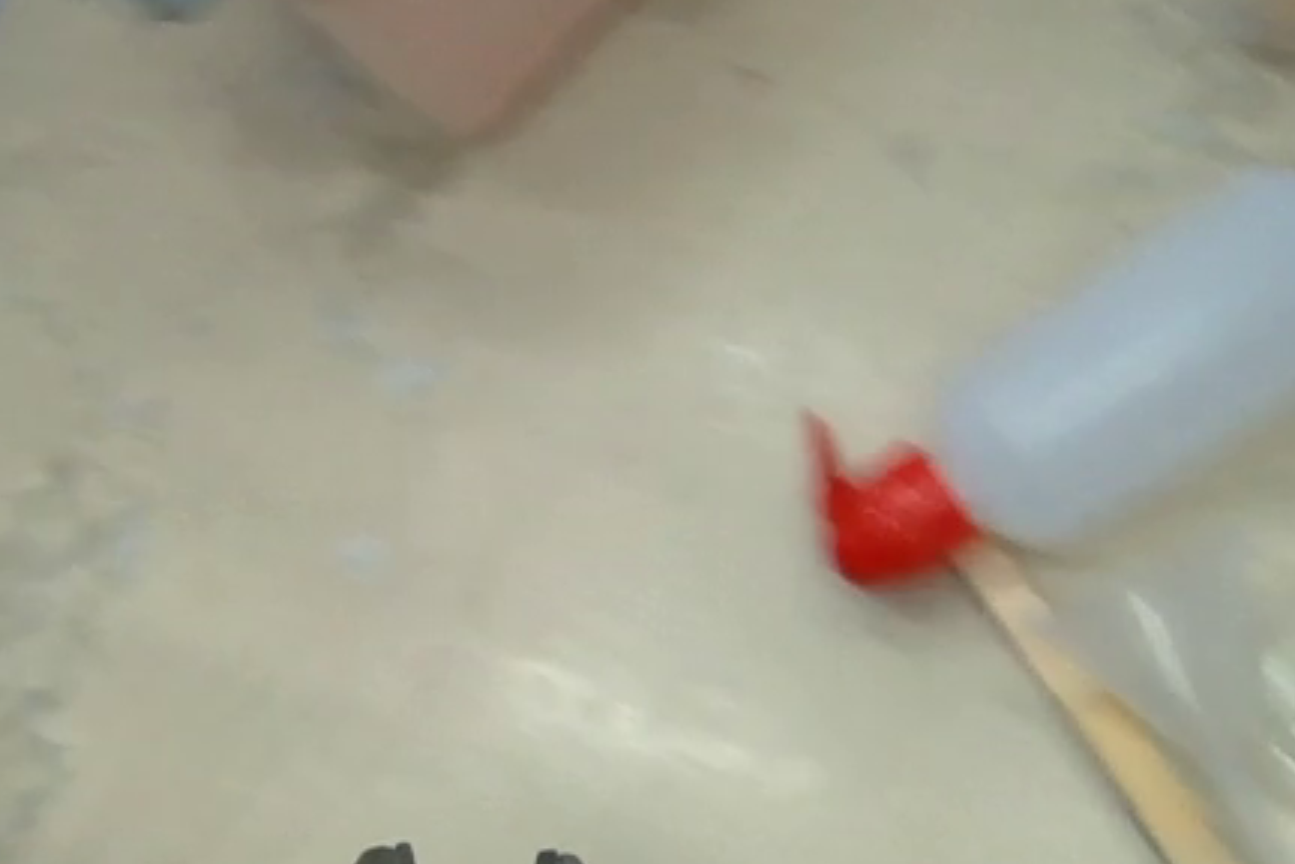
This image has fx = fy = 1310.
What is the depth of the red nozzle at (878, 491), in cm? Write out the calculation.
Actual size ≈ 3.5 cm
Edges: (820, 506), (940, 476)
Size in pixels = √((940 - 820)² + (506 - 476)²) = 124 px
Distance from the camera = focal length · actual size / size in pixels = 1310 · 3.5 / 124 = 37.0 cm
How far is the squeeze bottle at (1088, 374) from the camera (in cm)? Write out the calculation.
Actual size ≈ 5.4 cm
Edges: (1052, 309), (1153, 490)
Size in pixels = √((1153 - 1052)² + (490 - 309)²) = 207 px
Distance from the camera = focal length · actual size / size in pixels = 1310 · 5.4 / 207 = 34.2 cm
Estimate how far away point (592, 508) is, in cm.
44.1
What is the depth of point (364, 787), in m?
0.450
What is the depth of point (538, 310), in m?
0.471
